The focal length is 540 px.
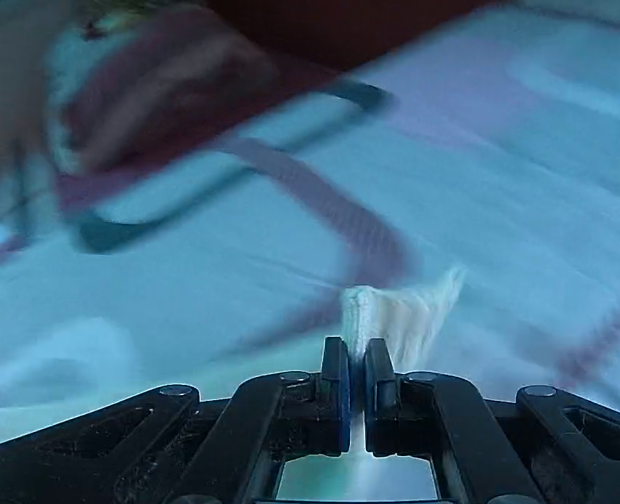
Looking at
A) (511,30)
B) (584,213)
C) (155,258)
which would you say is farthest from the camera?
(511,30)

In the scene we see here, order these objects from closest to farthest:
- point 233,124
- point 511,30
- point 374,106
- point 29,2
point 374,106
point 511,30
point 233,124
point 29,2

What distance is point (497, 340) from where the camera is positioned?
20.4cm

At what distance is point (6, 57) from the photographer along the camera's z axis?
1.467m

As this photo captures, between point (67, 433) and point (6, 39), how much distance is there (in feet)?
5.928

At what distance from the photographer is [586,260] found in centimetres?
22.3

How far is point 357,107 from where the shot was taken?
40.5 centimetres

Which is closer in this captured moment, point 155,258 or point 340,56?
point 155,258

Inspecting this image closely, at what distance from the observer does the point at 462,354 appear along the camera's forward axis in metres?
0.203

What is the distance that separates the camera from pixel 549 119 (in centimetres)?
32.4

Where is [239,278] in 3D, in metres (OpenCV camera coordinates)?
(-0.036, 0.013, 0.273)

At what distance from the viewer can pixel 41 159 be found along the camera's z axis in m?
1.314

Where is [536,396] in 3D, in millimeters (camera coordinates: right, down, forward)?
(38, 25, 84)

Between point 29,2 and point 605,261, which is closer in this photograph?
point 605,261

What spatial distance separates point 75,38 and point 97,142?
347mm

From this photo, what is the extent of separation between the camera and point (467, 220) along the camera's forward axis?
0.267 metres

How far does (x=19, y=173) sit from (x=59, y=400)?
1271 millimetres

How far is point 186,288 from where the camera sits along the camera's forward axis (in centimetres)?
27.7

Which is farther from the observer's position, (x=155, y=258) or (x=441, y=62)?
(x=441, y=62)

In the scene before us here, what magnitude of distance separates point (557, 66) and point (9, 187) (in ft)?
4.228

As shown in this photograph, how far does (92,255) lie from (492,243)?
24.0 centimetres

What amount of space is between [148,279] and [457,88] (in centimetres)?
26.7

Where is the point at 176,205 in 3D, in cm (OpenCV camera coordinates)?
(-8.8, -3.0, 34.9)
